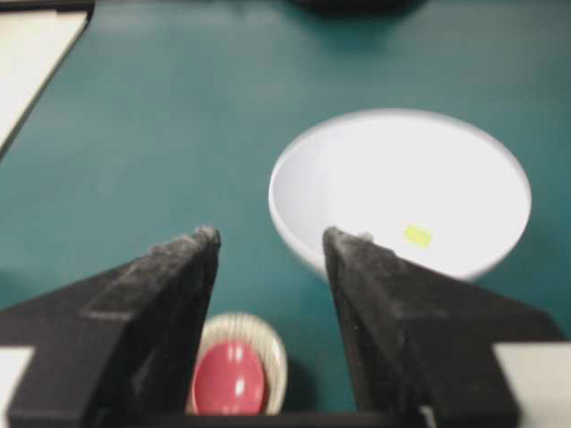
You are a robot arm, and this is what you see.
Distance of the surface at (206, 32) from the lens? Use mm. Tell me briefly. Looks like 652mm.
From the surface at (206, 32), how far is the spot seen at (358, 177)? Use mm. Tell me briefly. Straight line: 324mm.
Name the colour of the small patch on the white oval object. The small patch is yellow.
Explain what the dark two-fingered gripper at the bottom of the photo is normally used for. It is normally used for grasping and moving objects.
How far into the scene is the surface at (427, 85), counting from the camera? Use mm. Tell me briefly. Looks like 550mm.
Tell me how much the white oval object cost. The photo doesn't show what the white oval object cost, so I can't tell.
